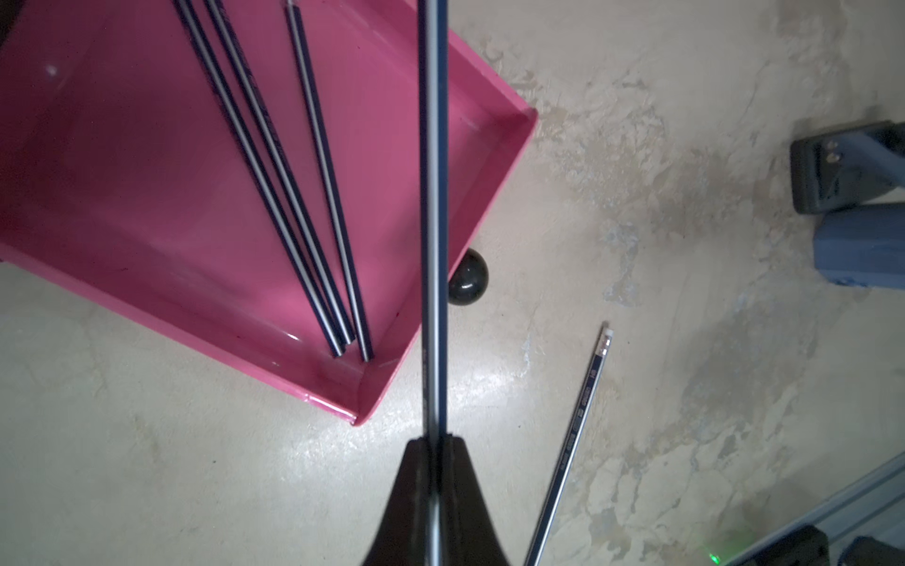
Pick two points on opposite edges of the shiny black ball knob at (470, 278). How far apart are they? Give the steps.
Actual span ≈ 2.6 cm
Edge pixels: (456, 304), (482, 258)
Apparent span = √((482 - 456)² + (304 - 258)²) = 53 px
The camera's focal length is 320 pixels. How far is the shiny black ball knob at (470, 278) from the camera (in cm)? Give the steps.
Depth = focal length · actual span / apparent span = 320 · 2.6 / 53 = 15.7 cm
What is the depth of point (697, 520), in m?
0.263
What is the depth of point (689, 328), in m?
0.242
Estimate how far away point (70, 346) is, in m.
0.153
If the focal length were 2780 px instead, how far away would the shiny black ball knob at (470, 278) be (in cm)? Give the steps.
Depth = focal length · actual span / apparent span = 2780 · 2.6 / 53 = 136.4 cm
